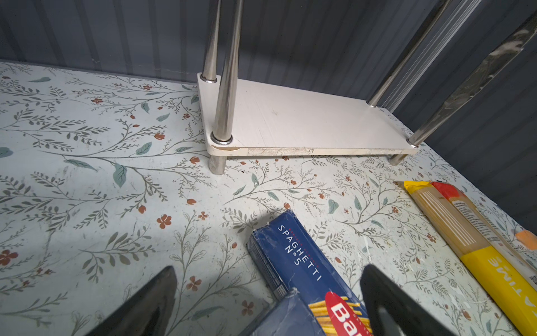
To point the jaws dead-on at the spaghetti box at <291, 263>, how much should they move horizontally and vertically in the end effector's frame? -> 2.6 cm right; 9.1 cm down
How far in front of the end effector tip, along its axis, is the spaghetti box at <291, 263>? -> 7.9 cm
